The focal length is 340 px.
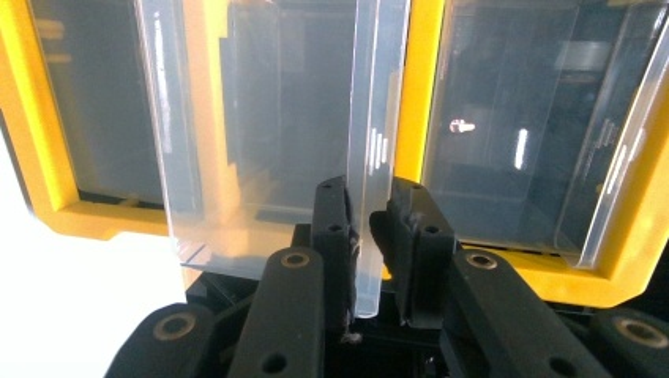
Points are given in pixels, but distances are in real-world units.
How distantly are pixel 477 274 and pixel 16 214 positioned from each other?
24.0cm

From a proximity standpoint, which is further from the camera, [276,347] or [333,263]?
[333,263]

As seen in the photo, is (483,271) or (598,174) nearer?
(483,271)

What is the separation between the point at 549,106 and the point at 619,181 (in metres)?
0.044

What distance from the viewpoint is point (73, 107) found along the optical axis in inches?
6.92

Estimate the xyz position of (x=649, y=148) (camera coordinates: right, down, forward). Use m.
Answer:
(0.122, -0.015, 0.132)

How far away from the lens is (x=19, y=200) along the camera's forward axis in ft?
0.628

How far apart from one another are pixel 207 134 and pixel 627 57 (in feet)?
0.592

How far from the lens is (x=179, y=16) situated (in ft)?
0.438

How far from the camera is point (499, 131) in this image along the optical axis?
0.562ft

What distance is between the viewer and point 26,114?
0.168m

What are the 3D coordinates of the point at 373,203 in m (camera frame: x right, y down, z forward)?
(0.011, 0.004, 0.099)

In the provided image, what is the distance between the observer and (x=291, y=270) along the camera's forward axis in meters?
0.068

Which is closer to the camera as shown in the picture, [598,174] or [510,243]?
[598,174]

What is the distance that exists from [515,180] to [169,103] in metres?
0.168

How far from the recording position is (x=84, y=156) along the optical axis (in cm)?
18.6

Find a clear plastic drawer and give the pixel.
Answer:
(371, 142)

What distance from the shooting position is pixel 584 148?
0.510 ft
